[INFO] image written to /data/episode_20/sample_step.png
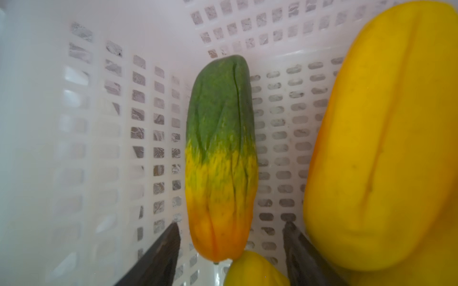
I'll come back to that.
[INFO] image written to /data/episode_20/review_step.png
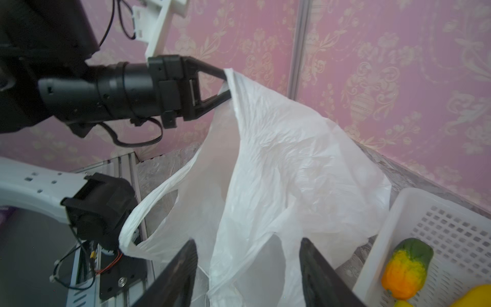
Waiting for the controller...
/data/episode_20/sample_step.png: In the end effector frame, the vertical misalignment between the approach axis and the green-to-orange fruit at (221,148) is 4.2 centimeters up.
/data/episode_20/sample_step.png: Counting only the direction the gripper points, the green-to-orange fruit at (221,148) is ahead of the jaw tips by 1.8 centimeters.
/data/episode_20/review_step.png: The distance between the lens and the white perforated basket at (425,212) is 33.2 centimeters.
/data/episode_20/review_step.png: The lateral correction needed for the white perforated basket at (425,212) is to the right.
